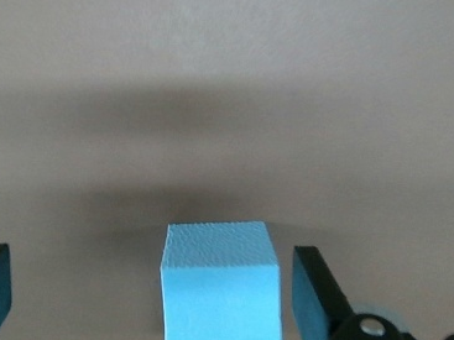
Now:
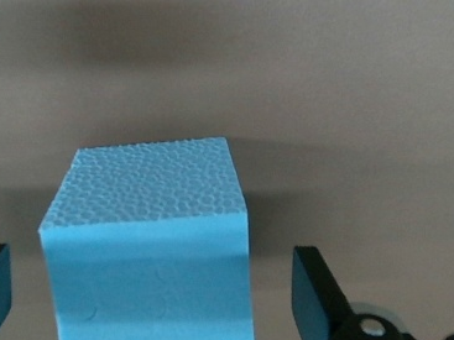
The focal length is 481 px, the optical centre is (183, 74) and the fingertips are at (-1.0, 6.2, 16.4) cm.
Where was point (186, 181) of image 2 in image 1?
[240, 246]
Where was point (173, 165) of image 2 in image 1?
[232, 237]
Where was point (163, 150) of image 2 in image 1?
[224, 228]
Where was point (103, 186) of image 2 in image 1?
[190, 247]
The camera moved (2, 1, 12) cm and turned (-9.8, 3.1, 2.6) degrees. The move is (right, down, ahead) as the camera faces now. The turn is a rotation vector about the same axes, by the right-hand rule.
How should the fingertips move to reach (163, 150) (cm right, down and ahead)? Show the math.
In image 1: (224, 228)
Lens distortion: small
Without the rotation = (224, 228) rotated by (9.8, -3.1, -2.6) degrees = (202, 140)
Parallax in x = 202 - 163 = 39 px
Pixels from centre = 202 - 183 = 19 px
Depth = (focal length · move right - pixels from centre · move ahead) / parallax = (481 · 2 - 19 · 12) / 39 = (962 - 228) / 39 = 734 / 39 = 18.8 cm
Right of the camera = (x - centre x) · depth / focal length = (163 - 183) · 18.8 / 481 = -0.8 cm
Down from the camera = (y - centre y) · depth / focal length = (150 - 74) · 18.8 / 481 = 3.0 cm
From the fingertips = (right, down, depth) - fingertips = (-0.8, 3.0, 18.8) - (-1.0, 6.2, 16.4) = (0.2, -3.2, 2.4) cm
Would closing now pinch that exact spot? no
